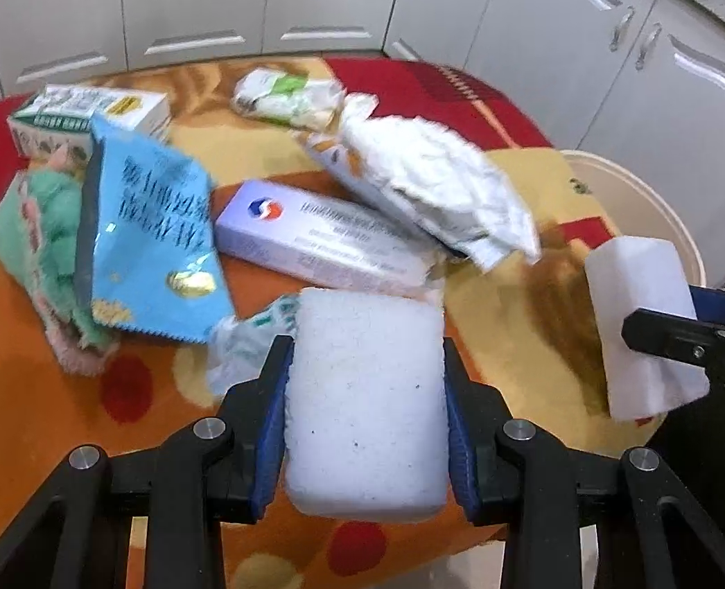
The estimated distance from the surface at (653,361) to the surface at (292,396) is 163 mm.
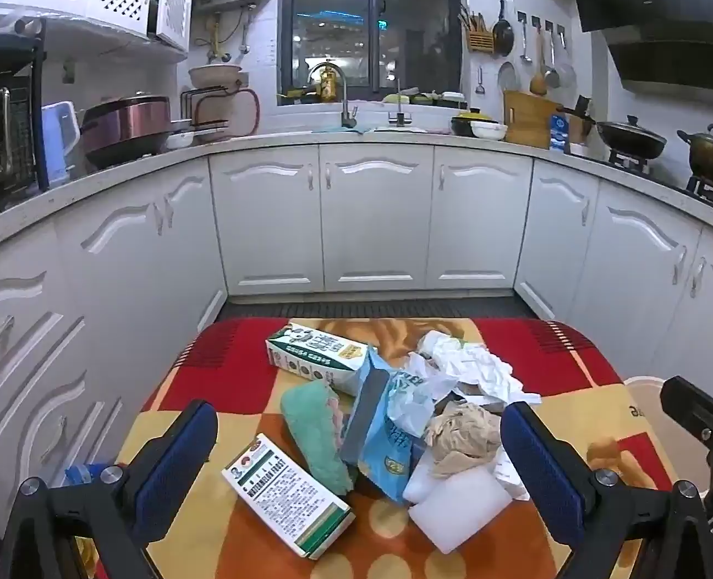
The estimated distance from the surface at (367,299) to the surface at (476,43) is 1571 mm.
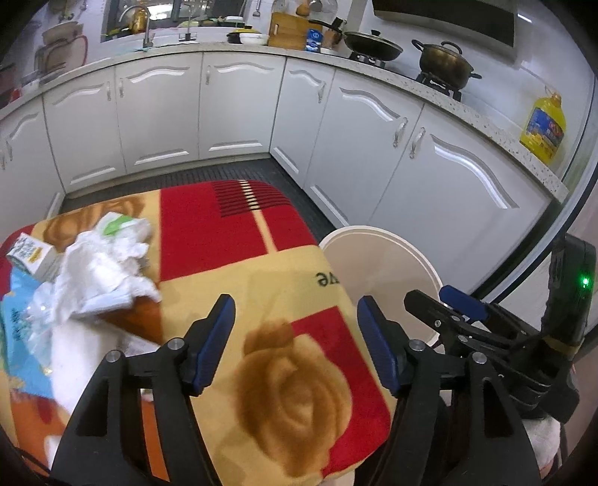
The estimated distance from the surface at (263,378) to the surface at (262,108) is 1377 mm.
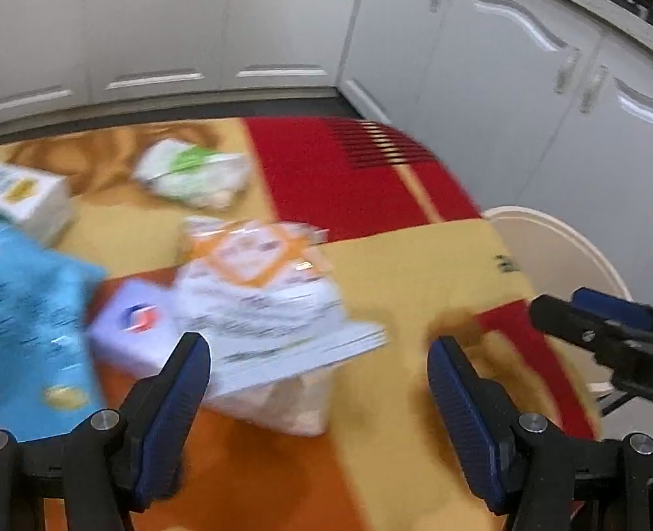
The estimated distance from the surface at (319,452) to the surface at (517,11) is 930 mm.
